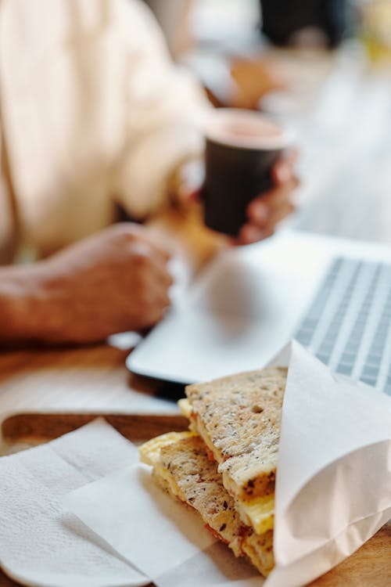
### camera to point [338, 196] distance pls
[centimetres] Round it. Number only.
107

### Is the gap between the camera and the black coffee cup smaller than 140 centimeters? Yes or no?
Yes

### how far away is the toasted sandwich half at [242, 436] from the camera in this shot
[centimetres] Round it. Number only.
60

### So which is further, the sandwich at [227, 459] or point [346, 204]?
point [346, 204]

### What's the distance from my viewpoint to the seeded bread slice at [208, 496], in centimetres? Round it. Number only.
59

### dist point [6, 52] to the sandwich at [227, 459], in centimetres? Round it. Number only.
55

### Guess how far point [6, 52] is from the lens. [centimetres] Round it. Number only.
98

